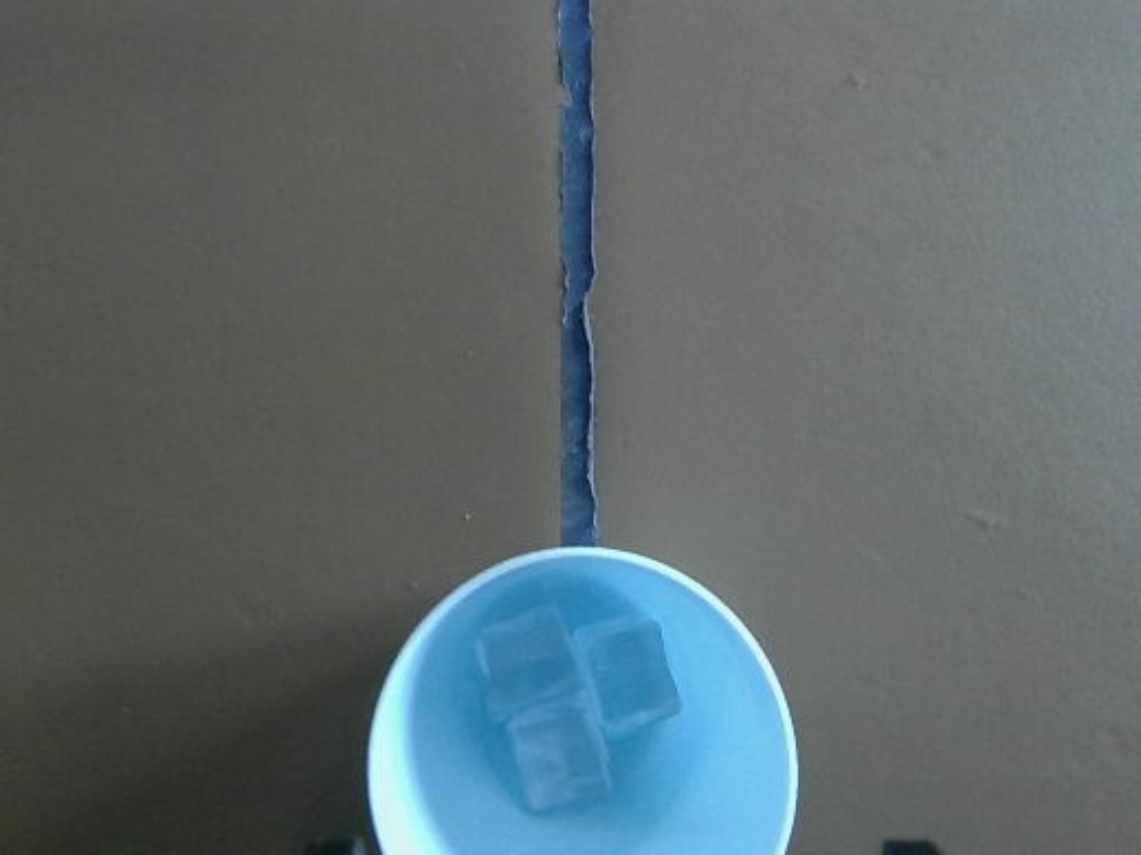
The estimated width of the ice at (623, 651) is 1.9 cm.
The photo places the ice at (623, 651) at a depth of 25.7 cm.
